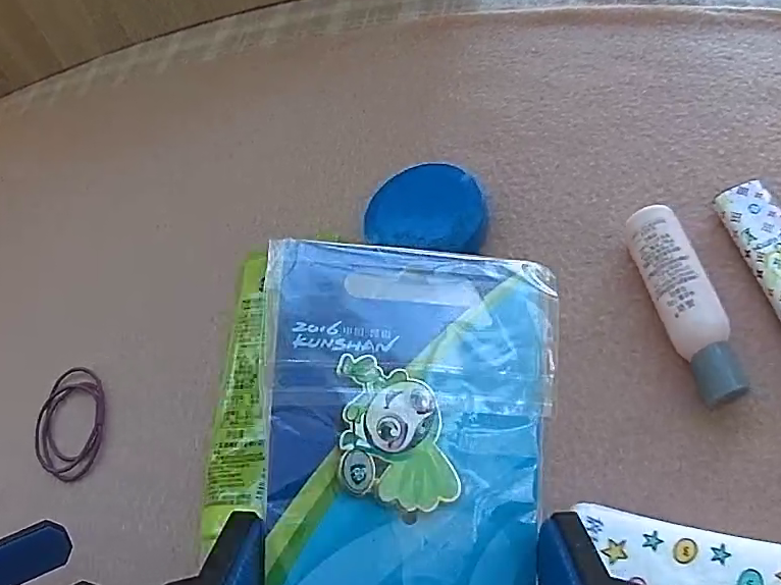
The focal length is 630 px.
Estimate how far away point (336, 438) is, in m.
0.117
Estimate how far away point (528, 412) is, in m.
0.121
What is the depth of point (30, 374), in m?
0.315
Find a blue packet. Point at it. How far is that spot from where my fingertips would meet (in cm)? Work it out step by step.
Where the fingertips would meet: pixel (406, 538), depth ≈ 12.9 cm
Blue packet: pixel (411, 371), depth ≈ 12.0 cm
Ahead = object depth - fingertip depth = 12.0 - 12.9 = -0.9 cm
Right of the fingertips ≈ 0.1 cm
Down from the fingertips ≈ -3.5 cm
Distance = sqrt(ahead^2 + right^2 + down^2) = sqrt((-0.9)^2 + 0.1^2 + (-3.5)^2) = 3.6 cm
